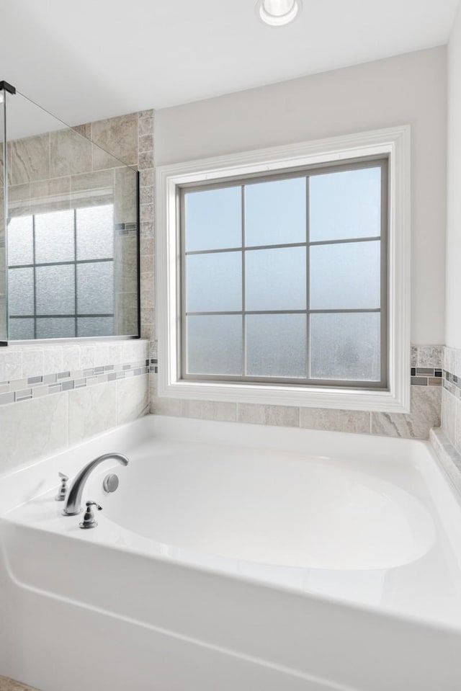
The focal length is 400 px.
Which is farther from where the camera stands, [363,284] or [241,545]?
[363,284]

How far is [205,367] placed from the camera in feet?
7.87

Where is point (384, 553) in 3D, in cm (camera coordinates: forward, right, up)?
(137, 53, -71)

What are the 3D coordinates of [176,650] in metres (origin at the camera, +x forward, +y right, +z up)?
(1.00, -0.13, -0.76)

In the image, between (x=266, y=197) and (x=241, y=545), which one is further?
(x=266, y=197)

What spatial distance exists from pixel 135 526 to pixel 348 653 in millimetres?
1109

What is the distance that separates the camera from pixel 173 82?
2.04m

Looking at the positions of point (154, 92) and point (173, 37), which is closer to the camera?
point (173, 37)

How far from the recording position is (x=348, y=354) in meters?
2.11

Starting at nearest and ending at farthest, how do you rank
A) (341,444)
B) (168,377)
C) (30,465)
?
1. (30,465)
2. (341,444)
3. (168,377)

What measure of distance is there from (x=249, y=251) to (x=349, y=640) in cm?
186

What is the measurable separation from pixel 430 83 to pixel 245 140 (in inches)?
34.8

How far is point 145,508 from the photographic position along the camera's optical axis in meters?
1.83

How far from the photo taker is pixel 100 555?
3.64 feet

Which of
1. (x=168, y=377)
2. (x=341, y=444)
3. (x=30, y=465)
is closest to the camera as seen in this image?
(x=30, y=465)

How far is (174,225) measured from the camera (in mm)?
2387

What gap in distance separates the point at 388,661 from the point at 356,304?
1569 mm

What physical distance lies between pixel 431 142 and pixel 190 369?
1684 mm

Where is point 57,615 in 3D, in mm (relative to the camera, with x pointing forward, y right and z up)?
(1146, -495, -772)

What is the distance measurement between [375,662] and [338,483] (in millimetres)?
939

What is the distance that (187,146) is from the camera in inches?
88.1

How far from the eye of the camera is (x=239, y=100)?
212 cm

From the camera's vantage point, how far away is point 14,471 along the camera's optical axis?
1.46 m
